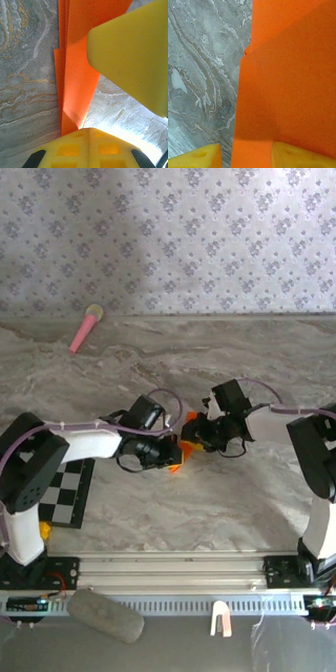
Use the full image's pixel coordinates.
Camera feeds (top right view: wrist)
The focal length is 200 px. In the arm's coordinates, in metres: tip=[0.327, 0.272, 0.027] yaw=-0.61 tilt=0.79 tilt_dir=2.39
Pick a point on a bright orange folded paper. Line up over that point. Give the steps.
Bright orange folded paper: pixel (310, 56)
Where the gripper would land: (254, 146)
Error right in the picture ≈ 0.024 m
Error up in the picture ≈ 0.049 m
Picture right, in the arm's axes = (cos(yaw), sin(yaw)) = (cos(-0.61), sin(-0.61)) = (0.820, -0.573)
Picture up, in the arm's axes = (-sin(yaw), cos(yaw)) = (0.573, 0.820)
Move = error right · picture right + error up · picture up = 0.024 · (0.820, -0.573) + 0.049 · (0.573, 0.820) = (0.048, 0.026) m
Goal = tip + move = (0.327, 0.272) + (0.048, 0.026) = (0.375, 0.298) m
Length of the move = √(0.048² + 0.026²) = 0.055 m
Already lined up (within 0.02 m)? 0.055 ≥ 0.02, so no
